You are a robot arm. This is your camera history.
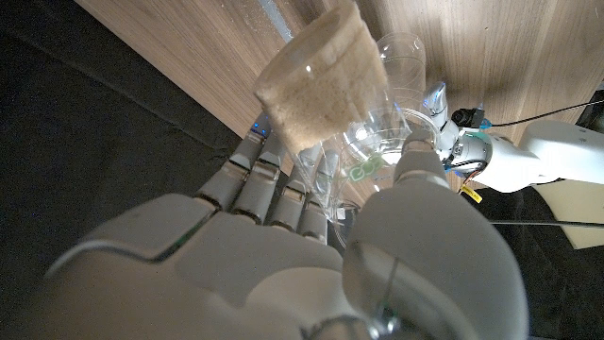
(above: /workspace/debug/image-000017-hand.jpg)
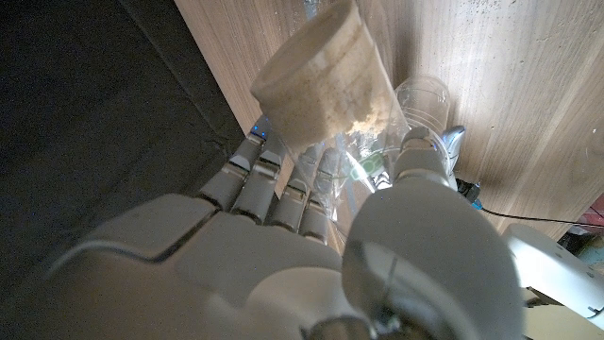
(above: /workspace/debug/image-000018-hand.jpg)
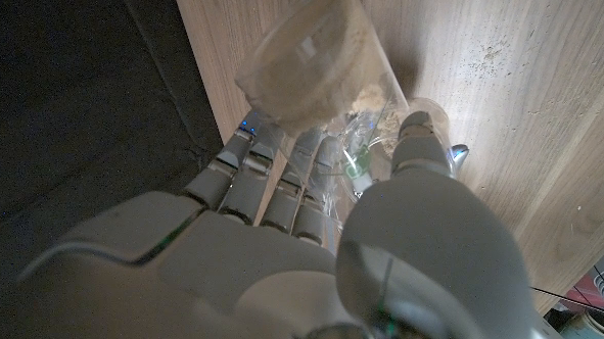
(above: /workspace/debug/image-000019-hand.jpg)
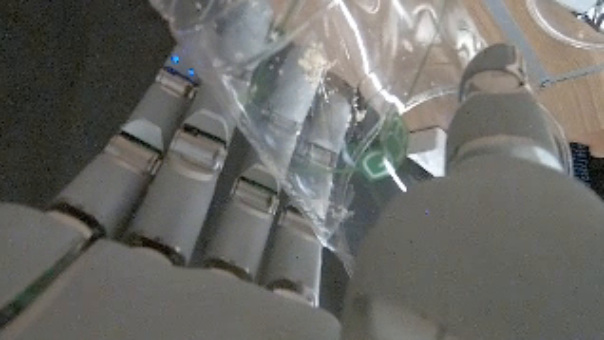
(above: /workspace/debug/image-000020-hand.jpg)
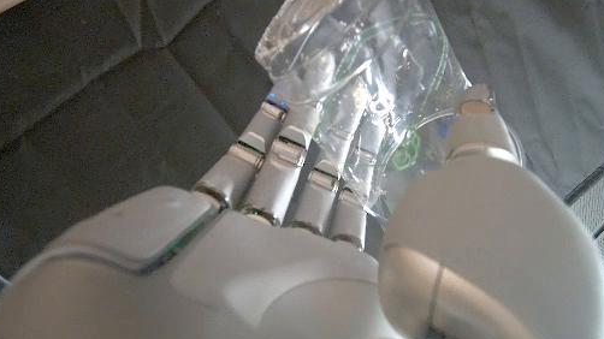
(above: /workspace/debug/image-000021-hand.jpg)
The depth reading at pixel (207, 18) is 430 mm.
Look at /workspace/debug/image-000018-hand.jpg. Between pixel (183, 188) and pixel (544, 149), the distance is 670 mm.
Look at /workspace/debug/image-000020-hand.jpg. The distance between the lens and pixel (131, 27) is 469 mm.
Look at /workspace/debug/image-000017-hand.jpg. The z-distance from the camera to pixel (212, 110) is 523 mm.
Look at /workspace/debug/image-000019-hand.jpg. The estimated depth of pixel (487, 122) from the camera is 334 mm.
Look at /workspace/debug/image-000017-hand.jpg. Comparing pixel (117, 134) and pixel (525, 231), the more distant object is pixel (525, 231).
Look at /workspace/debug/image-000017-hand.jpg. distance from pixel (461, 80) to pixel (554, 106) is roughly 229 mm
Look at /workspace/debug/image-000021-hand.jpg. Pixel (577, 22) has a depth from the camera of 540 mm.
